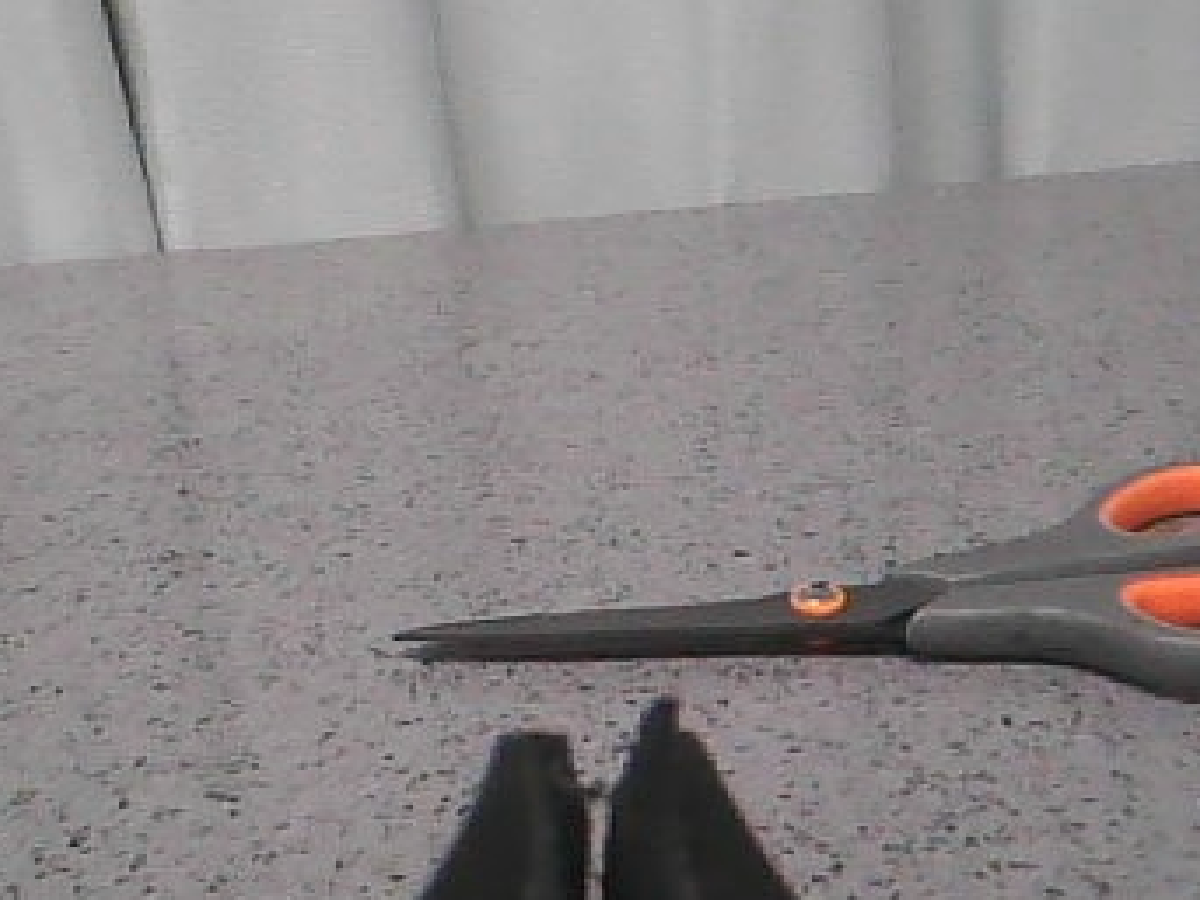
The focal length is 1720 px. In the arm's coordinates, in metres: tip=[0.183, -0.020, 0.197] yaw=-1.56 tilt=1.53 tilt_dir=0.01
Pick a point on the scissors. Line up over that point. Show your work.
Scissors: at (1191, 583)
Where the gripper would land: below the picture
Gap right in the picture ≈ 0.110 m
Gap up in the picture ≈ 0.184 m
Picture right, in the arm's axes = (cos(yaw), sin(yaw)) = (cos(-1.56), sin(-1.56)) = (0.011, -1.000)
Picture up, in the arm's axes = (-sin(yaw), cos(yaw)) = (1.000, 0.011)
Move = gap right * picture right + gap up * picture up = 0.110 * (0.011, -1.000) + 0.184 * (1.000, 0.011) = (0.185, -0.108) m
Goal = tip + move = (0.183, -0.020) + (0.185, -0.108) = (0.368, -0.128) m
Length of the move = sqrt(0.185^2 + (-0.108)^2) = 0.214 m
Already lined up (within 0.02 m)? 0.214 >= 0.02, so no
